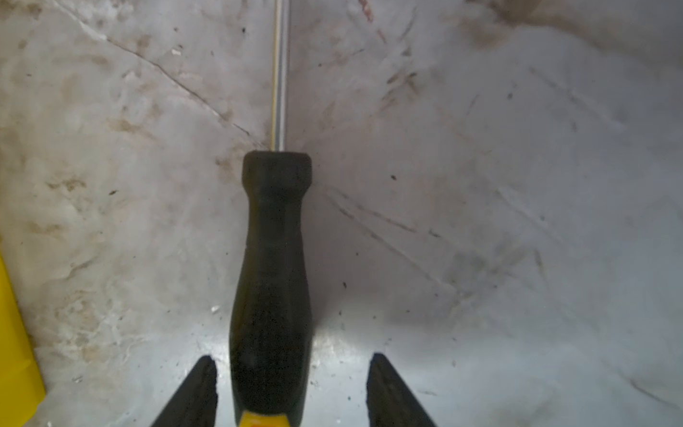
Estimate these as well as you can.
Find the depth of the spot at (660, 116). In centimetres, please. Number only.
10.2

I'd like the distance from the camera to the spot at (73, 145). In centimetres, please. Number only.
10.3

what is distance of the spot at (633, 378) to the camera
In centimetres, please. Number only.
11.8

